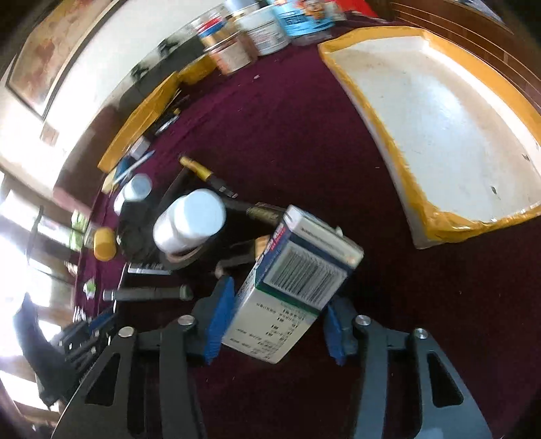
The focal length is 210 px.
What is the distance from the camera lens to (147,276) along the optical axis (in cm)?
19.9

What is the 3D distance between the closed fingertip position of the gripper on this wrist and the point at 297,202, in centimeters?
6.5

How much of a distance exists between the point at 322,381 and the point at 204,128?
0.32 m

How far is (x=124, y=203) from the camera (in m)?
0.18

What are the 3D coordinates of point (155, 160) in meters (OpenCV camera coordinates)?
(-0.202, -0.117, 0.307)

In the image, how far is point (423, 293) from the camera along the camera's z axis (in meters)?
0.10

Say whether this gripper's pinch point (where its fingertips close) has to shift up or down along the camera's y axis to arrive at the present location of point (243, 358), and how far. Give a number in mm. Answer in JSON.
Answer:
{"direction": "down", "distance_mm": 55}

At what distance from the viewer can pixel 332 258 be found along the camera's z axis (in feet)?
0.28

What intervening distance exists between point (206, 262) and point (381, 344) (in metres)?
0.12

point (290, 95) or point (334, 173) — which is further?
point (290, 95)

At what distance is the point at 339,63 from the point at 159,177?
0.31 m

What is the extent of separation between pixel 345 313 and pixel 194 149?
266 mm

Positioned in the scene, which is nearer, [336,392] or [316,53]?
[336,392]

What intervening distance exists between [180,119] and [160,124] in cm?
6.0

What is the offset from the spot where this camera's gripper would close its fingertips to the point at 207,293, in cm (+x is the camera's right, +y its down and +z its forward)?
(-5.4, 1.6, 2.9)

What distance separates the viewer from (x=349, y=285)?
11.8 cm

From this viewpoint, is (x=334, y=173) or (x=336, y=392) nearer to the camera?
(x=336, y=392)

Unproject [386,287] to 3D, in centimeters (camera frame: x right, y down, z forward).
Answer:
(6.8, 3.5, 10.7)

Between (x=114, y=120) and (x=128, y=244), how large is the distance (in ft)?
5.82

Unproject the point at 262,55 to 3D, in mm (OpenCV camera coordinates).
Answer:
(-21, -365, 327)

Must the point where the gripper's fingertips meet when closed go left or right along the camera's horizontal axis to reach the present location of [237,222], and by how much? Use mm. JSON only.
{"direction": "left", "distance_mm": 30}

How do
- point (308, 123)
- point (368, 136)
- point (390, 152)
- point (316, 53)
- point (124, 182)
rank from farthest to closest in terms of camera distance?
point (124, 182)
point (316, 53)
point (308, 123)
point (368, 136)
point (390, 152)

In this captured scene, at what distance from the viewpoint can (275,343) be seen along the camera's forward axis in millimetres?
96

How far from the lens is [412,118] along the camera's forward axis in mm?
138

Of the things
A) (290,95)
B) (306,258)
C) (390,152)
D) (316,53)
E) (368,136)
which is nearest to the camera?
(306,258)

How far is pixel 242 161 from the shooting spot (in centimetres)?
20.2

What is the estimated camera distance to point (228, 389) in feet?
0.39
